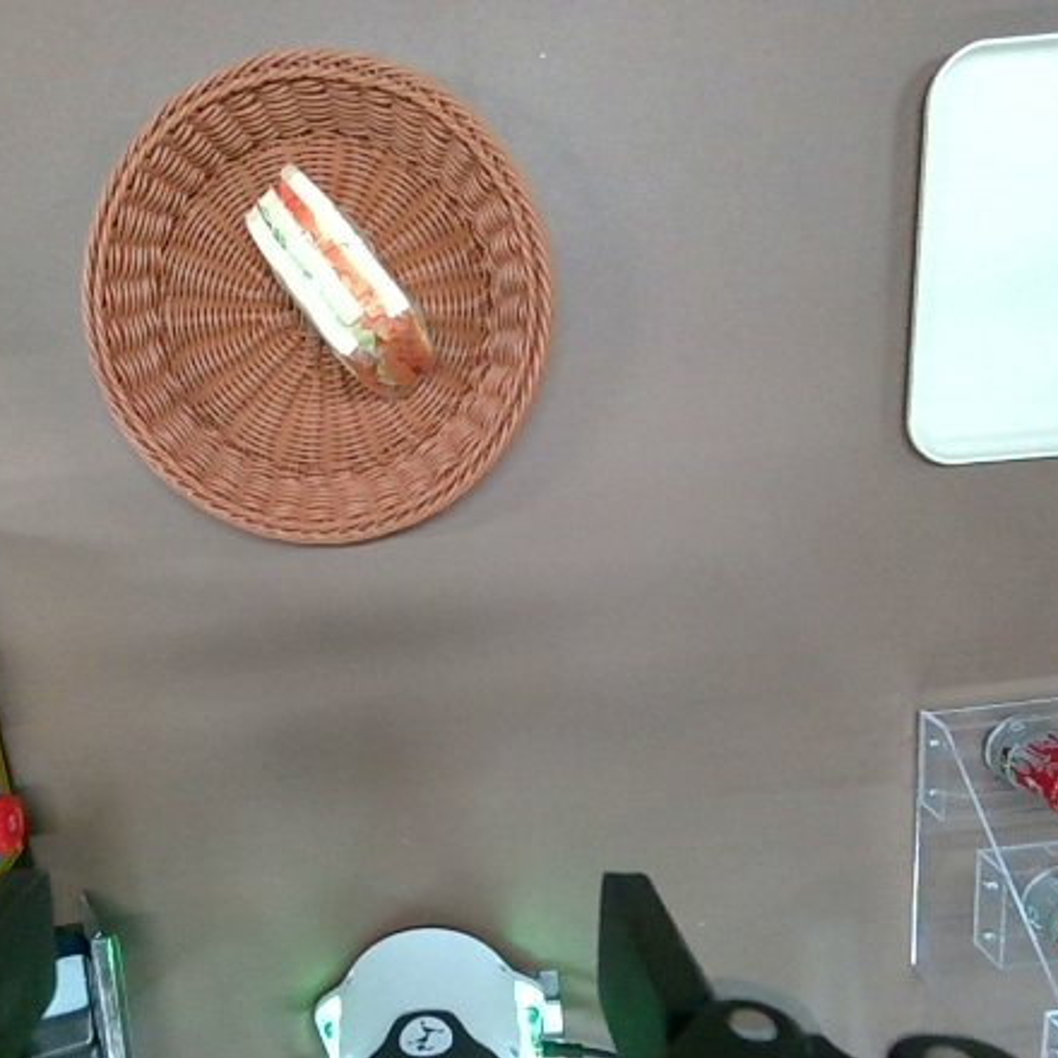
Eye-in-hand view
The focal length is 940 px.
1. Which would need the smaller protective sleeve, the round reddish-brown wicker basket at (222, 385) or the triangular white-bread sandwich?
(1) the round reddish-brown wicker basket
(2) the triangular white-bread sandwich
(2)
2. If the gripper is at the image centre, which way, left or right, must it move in the image to get away from the triangular white-bread sandwich?
(1) left
(2) right
(2)
3. What sign is the triangular white-bread sandwich's horizontal offset from centre if leftward counts as positive, positive or negative?
(1) positive
(2) negative
(1)
